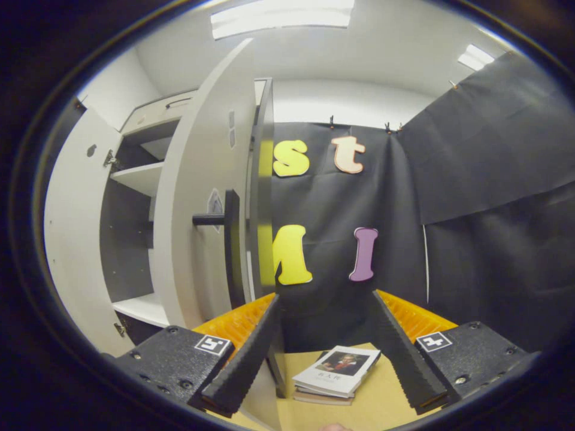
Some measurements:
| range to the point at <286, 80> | 132.9 cm |
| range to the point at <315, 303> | 76.1 cm |
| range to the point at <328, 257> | 80.2 cm |
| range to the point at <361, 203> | 87.8 cm |
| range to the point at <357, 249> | 82.3 cm |
